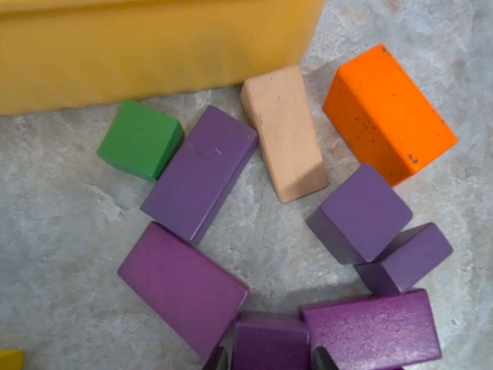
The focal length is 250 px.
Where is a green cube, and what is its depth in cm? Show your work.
Location: (140, 139)
Endpoints: (126, 172), (158, 111)
Span in the image = √((158 − 126)² + (172 − 111)²) = 69 px
True span ≈ 3.2 cm
Depth = focal length × true span / span in the image = 250 × 3.2 / 69 = 11.6 cm
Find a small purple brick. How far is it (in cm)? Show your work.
Location: (269, 369)
Endpoints: (230, 365), (310, 365)
Span in the image = 310 − 230 = 80 px
True span ≈ 2.9 cm
Depth = focal length × true span / span in the image = 250 × 2.9 / 80 = 9.1 cm
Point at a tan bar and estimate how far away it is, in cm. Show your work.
Location: (284, 132)
Endpoints: (259, 143), (315, 126)
Span in the image = √((315 − 259)² + (143 − 126)²) = 59 px
True span ≈ 3.0 cm
Depth = focal length × true span / span in the image = 250 × 3.0 / 59 = 12.7 cm
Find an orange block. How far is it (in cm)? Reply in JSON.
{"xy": [390, 114], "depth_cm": 11.4}
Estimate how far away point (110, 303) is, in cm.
11.8
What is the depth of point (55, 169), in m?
0.128
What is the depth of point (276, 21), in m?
0.099
